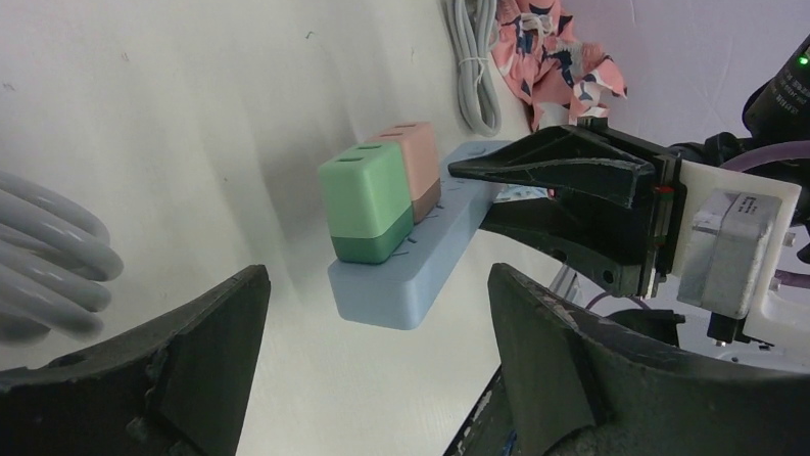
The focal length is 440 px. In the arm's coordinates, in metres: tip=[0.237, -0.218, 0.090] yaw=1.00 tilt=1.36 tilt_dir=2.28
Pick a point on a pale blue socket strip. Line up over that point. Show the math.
Pale blue socket strip: at (384, 292)
Going straight down, the gripper lands at: (227, 295)
Gap right in the picture ≈ 0.025 m
Gap up in the picture ≈ -0.003 m
Picture right, in the arm's axes = (cos(yaw), sin(yaw)) = (cos(1.00), sin(1.00)) = (0.540, 0.841)
Picture up, in the arm's axes = (-sin(yaw), cos(yaw)) = (-0.841, 0.540)
Move = gap right × picture right + gap up × picture up = 0.025 × (0.540, 0.841) + (-0.003) × (-0.841, 0.540) = (0.016, 0.019) m
New position = tip + move = (0.237, -0.218) + (0.016, 0.019) = (0.253, -0.199) m
Length of the move = √(0.016² + 0.019²) = 0.025 m
Lined up before moving (within 0.02 m)? 0.025 ≥ 0.02, so no
